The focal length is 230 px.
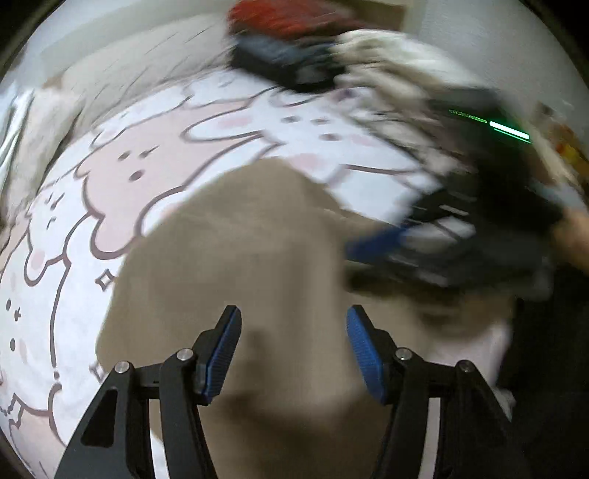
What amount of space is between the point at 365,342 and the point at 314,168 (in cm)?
23.0

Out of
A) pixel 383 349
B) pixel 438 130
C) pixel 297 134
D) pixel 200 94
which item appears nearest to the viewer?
pixel 383 349

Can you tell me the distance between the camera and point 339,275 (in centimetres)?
15.6

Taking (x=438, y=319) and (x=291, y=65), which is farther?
(x=291, y=65)

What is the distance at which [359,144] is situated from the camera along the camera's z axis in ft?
1.002

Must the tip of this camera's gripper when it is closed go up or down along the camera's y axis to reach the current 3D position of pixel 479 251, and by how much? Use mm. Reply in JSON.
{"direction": "up", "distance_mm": 35}

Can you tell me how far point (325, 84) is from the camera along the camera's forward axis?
410 mm

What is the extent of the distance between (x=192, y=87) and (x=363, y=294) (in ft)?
1.933

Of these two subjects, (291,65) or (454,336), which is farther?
(291,65)

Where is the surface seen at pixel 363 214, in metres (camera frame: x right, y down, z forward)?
(0.077, -0.040, 0.236)

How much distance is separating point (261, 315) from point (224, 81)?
1.847ft

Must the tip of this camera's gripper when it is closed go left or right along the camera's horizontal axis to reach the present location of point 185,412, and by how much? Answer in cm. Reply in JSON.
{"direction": "left", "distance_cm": 3.0}

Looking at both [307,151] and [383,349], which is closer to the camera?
[383,349]

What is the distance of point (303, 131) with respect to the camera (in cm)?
31.3

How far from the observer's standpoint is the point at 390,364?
69mm

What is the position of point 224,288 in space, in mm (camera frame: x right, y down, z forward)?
(-45, 25, 144)

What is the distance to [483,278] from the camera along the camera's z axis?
88 mm

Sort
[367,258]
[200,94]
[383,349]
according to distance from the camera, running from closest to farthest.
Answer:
[383,349] → [367,258] → [200,94]

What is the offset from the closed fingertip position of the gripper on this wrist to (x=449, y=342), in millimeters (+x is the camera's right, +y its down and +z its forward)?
(145, 50, 30)

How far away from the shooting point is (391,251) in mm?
135

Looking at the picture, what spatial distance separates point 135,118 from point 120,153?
141 millimetres

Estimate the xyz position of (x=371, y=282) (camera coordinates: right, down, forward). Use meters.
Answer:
(0.060, 0.024, 0.164)

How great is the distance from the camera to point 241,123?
0.321 m

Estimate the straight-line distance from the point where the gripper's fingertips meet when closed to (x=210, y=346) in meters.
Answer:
0.060

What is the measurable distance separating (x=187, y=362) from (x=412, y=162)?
362 millimetres

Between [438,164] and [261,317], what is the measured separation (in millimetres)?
303

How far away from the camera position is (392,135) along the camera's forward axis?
0.964ft
